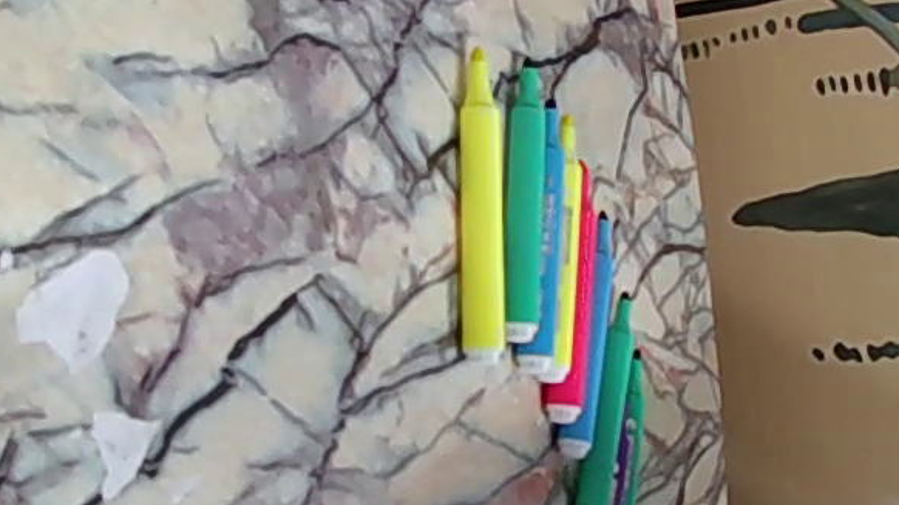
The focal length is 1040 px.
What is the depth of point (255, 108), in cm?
29.8
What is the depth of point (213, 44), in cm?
28.3
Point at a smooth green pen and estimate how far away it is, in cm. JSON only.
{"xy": [632, 474], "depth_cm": 50.2}
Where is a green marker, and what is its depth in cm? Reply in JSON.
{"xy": [522, 118], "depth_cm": 42.9}
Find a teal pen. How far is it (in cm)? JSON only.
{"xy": [536, 354], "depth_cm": 42.0}
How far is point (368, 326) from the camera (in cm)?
33.9
